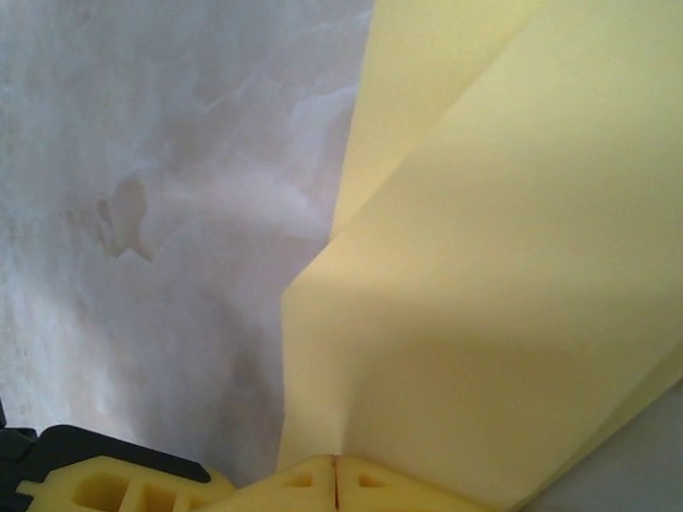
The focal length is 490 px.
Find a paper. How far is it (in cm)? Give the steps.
Pixel: (496, 306)
Endpoints: (502, 50), (502, 508)
Span in pixels = 508 − 50 = 458 px
Actual span ≈ 6.7 cm
Distance = focal length × actual span ÷ span in pixels = 490 × 6.7 ÷ 458 = 7.2 cm
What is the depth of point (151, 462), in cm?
11.3
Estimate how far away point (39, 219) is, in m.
0.230
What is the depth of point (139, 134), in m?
0.151
